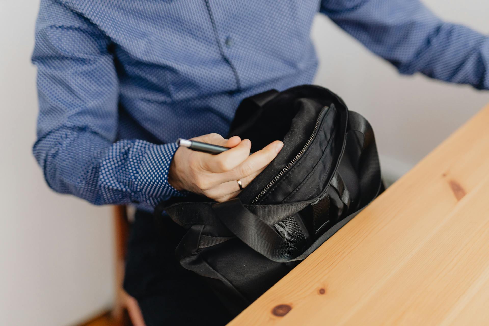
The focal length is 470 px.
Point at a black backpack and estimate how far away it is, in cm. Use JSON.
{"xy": [280, 192], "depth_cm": 67.0}
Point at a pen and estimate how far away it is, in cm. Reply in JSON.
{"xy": [201, 146], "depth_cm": 65.4}
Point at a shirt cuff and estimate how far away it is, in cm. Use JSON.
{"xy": [156, 175], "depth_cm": 76.2}
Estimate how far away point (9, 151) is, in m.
1.14
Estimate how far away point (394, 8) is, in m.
1.08
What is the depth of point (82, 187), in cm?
83.8
